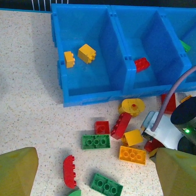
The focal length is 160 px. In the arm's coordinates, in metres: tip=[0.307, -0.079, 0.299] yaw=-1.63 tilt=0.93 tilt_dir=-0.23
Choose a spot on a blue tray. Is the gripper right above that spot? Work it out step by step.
Blue tray: at (94, 96)
Spot straight below the gripper: (69, 167)
Error right in the image ≈ 0.045 m
Error up in the image ≈ 0.151 m
Image right, in the arm's axes = (cos(yaw), sin(yaw)) = (cos(-1.63), sin(-1.63)) = (-0.059, -0.998)
Image up, in the arm's axes = (-sin(yaw), cos(yaw)) = (0.998, -0.059)
Move = error right × image right + error up × image up = 0.045 × (-0.059, -0.998) + 0.151 × (0.998, -0.059) = (0.148, -0.054) m
Target = tip + move = (0.307, -0.079) + (0.148, -0.054) = (0.455, -0.133) m
Length of the move = √(0.148² + (-0.054)²) = 0.158 m
Lined up (within 0.02 m)? 0.158 ≥ 0.02, so no
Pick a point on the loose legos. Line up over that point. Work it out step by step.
Loose legos: at (96, 141)
Spot straight below the gripper: (69, 167)
Error right in the image ≈ 0.060 m
Error up in the image ≈ 0.056 m
Image right, in the arm's axes = (cos(yaw), sin(yaw)) = (cos(-1.63), sin(-1.63)) = (-0.059, -0.998)
Image up, in the arm's axes = (-sin(yaw), cos(yaw)) = (0.998, -0.059)
Move = error right × image right + error up × image up = 0.060 × (-0.059, -0.998) + 0.056 × (0.998, -0.059) = (0.052, -0.063) m
Target = tip + move = (0.307, -0.079) + (0.052, -0.063) = (0.359, -0.142) m
Length of the move = √(0.052² + (-0.063)²) = 0.082 m
Lined up before the move (within 0.02 m)? 0.082 ≥ 0.02, so no
